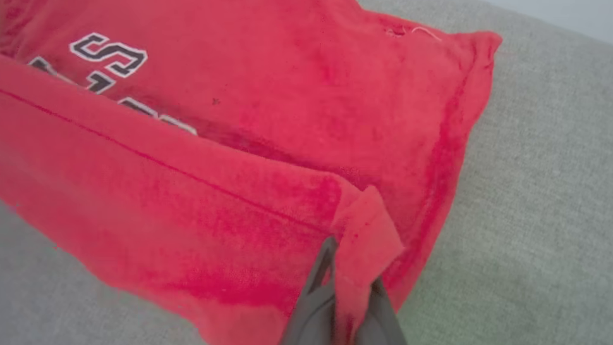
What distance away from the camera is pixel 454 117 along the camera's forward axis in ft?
0.558

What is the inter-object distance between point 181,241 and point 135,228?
0.028 m

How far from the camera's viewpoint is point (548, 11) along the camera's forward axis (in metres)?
0.350

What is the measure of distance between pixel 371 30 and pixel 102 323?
22.8 centimetres

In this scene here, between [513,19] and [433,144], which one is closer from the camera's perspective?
[433,144]

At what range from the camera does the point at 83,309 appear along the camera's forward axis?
0.171m

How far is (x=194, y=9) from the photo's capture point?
233 mm

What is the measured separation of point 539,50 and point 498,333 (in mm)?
196

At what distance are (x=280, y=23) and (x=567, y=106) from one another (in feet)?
0.638

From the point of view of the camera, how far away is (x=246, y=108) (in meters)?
0.193

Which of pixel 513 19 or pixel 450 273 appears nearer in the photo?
pixel 450 273

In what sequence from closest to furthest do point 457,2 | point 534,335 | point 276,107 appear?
point 534,335 < point 276,107 < point 457,2

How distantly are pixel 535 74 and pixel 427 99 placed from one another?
3.60 inches

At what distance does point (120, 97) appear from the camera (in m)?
0.207

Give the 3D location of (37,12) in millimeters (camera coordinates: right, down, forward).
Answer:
(-203, -121, 255)

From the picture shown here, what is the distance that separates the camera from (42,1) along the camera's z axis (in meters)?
0.260

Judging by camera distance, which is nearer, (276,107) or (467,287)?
(467,287)

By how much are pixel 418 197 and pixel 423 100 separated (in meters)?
0.058

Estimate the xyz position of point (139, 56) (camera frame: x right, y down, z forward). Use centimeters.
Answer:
(-10.9, -7.6, 22.1)

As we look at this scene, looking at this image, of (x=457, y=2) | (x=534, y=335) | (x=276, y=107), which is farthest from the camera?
(x=457, y=2)

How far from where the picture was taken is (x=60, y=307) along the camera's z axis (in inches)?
6.86

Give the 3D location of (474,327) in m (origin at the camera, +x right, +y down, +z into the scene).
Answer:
(0.080, 0.075, 0.139)

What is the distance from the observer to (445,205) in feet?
0.509
